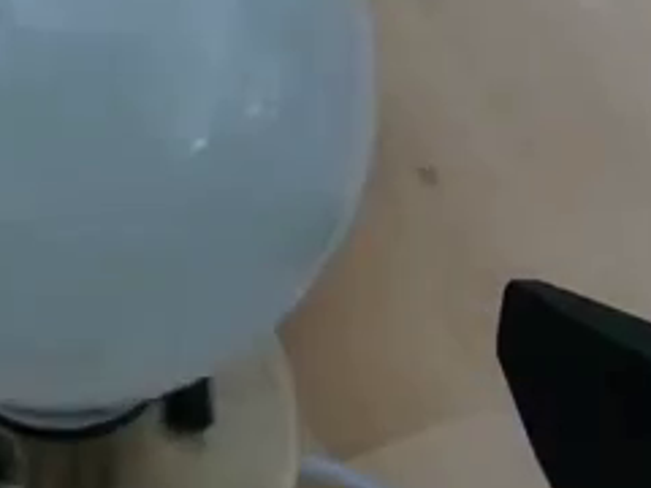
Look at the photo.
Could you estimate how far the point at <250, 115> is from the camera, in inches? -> 2.9 in.
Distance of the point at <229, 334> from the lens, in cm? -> 8.2 cm.
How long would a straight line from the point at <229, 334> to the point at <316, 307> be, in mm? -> 142 mm.
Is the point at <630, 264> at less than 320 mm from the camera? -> Yes.
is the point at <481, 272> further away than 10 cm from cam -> Yes.
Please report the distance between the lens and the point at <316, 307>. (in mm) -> 224 mm.
